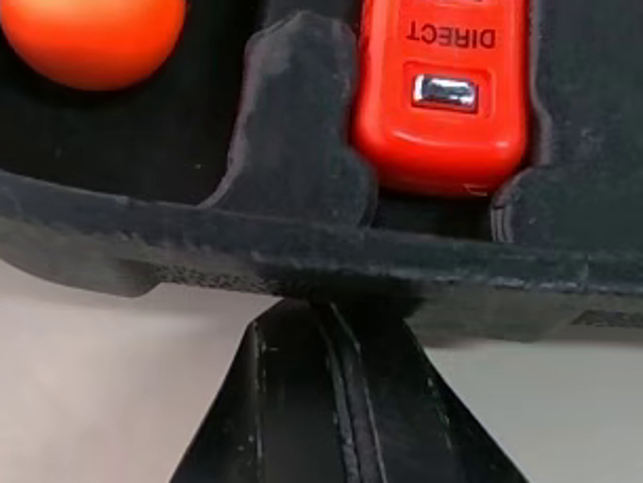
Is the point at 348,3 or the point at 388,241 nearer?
the point at 388,241

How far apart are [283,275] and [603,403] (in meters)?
0.053

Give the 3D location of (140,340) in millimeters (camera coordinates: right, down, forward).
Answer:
(-23, 12, 103)

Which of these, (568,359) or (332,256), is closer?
(332,256)

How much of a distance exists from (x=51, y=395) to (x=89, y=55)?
0.134 feet

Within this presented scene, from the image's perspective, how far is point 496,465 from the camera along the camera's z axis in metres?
0.072

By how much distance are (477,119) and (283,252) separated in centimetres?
3.1

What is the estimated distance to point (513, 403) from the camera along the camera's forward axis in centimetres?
10.2

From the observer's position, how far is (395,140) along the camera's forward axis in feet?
0.281

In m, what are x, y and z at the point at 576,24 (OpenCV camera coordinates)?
(0.027, -0.023, 0.092)

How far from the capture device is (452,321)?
0.082 meters

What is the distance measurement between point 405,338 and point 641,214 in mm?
25

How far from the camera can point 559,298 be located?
70 mm

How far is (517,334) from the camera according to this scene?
0.284 ft

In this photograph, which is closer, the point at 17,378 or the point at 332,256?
the point at 332,256

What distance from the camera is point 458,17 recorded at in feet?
0.303

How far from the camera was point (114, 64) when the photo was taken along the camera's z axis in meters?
0.095

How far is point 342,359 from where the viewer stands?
0.255 ft

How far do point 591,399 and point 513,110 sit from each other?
38 mm

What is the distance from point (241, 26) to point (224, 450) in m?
0.058

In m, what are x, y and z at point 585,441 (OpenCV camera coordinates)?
(0.031, 0.024, 0.101)
